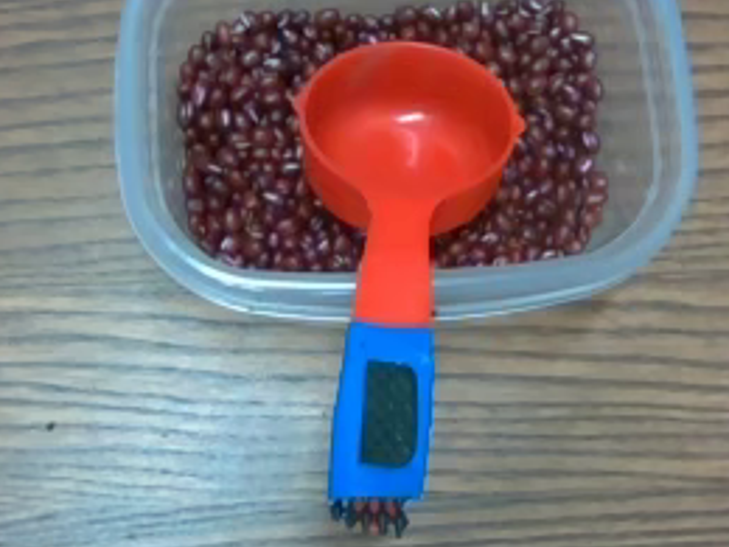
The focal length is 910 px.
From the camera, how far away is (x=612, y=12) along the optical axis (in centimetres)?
28.1

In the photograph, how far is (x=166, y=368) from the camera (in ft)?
0.997

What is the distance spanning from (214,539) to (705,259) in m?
0.196

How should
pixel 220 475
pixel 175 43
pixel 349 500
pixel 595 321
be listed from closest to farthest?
pixel 349 500 < pixel 175 43 < pixel 220 475 < pixel 595 321

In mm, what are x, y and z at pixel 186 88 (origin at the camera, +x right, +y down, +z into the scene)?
(-56, -58, 285)

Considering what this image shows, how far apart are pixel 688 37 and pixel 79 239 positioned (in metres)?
0.233

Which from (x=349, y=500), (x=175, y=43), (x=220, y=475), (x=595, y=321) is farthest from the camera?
(x=595, y=321)

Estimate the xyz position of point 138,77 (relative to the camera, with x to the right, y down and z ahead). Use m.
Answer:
(-0.062, -0.054, 0.249)

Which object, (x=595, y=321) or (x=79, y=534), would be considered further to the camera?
(x=595, y=321)

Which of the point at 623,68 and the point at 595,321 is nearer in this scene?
the point at 623,68

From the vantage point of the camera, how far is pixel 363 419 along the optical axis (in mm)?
214

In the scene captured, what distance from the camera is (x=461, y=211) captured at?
0.863 feet

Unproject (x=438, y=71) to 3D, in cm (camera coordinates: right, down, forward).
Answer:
(2.3, -6.3, 29.1)

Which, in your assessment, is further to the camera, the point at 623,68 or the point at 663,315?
the point at 663,315

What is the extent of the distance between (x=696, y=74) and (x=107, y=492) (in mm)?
256

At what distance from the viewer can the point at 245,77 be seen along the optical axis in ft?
0.949

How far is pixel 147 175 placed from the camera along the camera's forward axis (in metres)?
0.244

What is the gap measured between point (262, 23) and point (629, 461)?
189 mm

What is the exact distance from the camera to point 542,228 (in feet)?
0.952

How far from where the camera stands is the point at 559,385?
314 mm

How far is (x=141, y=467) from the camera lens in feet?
0.972
